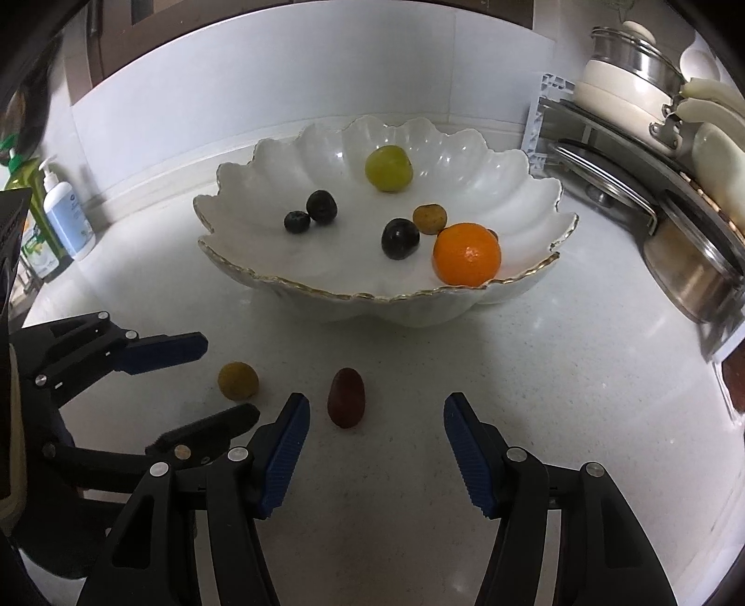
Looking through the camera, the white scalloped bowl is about 21.4 cm away.
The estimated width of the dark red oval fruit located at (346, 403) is 1.9 cm.
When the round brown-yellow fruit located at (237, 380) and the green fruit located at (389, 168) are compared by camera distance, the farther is the green fruit.
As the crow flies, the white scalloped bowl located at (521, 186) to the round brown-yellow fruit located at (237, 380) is 26.5 cm.
